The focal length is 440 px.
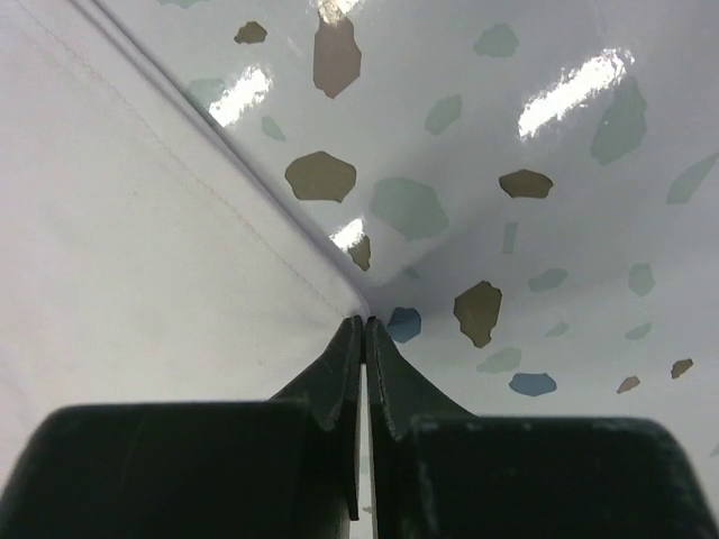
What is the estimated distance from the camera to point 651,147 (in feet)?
0.358

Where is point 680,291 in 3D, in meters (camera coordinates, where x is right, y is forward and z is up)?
(0.091, 0.128, -0.004)

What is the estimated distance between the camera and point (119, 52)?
0.393 ft

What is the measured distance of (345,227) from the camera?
0.137 meters

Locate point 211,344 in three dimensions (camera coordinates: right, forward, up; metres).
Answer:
(-0.062, 0.173, -0.027)

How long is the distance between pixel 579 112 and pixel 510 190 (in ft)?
0.082

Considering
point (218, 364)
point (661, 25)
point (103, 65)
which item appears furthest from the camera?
point (218, 364)

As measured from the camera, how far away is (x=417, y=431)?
3.4 centimetres

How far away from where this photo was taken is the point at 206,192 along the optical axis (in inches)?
5.43

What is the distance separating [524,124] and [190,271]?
118 mm

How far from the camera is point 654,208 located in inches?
4.60

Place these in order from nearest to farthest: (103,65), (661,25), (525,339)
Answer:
1. (661,25)
2. (103,65)
3. (525,339)

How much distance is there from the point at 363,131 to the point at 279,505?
105mm

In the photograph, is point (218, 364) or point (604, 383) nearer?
point (604, 383)

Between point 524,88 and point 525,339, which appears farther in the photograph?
point 525,339

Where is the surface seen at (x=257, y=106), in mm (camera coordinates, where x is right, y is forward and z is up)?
(-31, 121, 47)

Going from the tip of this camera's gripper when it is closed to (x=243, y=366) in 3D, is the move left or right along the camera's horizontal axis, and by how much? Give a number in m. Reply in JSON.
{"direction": "left", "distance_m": 0.049}

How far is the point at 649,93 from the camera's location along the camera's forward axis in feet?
0.338

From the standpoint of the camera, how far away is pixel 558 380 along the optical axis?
0.153 meters

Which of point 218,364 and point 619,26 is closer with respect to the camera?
point 619,26

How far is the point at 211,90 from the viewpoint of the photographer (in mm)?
121

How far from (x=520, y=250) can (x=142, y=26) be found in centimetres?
12.1

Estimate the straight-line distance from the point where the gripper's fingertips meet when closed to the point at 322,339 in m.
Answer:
0.020

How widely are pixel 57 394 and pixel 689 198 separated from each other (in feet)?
0.869

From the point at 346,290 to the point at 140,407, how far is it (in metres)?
0.114

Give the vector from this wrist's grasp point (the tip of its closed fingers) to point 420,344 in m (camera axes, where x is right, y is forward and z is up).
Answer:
(0.020, 0.006, -0.006)

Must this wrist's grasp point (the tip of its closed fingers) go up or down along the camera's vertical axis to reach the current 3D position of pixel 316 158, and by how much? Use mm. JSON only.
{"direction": "up", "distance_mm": 52}
